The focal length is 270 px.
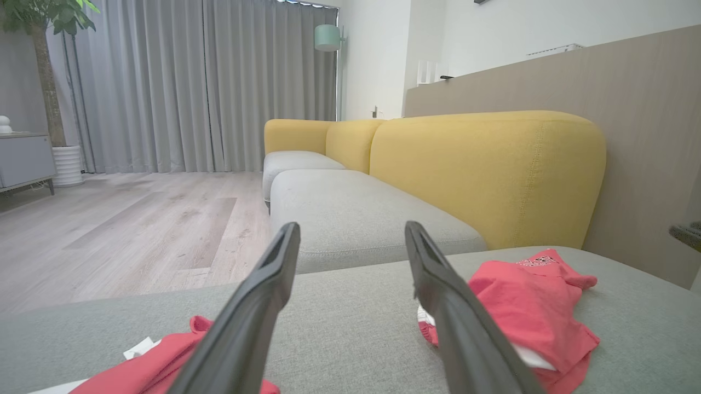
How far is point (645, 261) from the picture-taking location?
68.2 cm

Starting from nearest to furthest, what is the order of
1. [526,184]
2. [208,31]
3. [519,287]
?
[519,287] < [526,184] < [208,31]

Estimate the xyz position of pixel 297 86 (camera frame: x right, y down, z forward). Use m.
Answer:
(-0.664, -1.547, 3.334)

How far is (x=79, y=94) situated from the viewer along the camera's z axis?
2.669 m

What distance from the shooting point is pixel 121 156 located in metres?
2.936

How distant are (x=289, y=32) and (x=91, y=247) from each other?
119.23 inches

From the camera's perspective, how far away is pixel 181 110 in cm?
301.4

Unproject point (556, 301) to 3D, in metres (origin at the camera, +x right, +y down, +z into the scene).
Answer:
(0.217, 0.097, 0.275)

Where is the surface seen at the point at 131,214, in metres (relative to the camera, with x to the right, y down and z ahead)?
(-1.432, 0.035, 1.704)

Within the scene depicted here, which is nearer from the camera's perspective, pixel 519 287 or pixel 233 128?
pixel 519 287

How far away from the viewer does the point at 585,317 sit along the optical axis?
33.1 centimetres

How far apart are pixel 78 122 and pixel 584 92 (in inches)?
163.87

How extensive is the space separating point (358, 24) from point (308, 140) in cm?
125.0

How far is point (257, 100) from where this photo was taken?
10.629 feet

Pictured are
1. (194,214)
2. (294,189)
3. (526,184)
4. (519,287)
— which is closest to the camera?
(519,287)

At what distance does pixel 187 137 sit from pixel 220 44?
44.36 inches

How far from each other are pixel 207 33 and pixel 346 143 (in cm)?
229.0

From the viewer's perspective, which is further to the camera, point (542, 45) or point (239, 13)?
point (239, 13)

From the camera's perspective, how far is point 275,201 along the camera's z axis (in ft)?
3.508

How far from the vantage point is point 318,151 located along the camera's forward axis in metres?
2.756

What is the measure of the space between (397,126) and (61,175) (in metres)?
2.881

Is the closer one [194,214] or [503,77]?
[503,77]

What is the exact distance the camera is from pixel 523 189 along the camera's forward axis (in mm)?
694
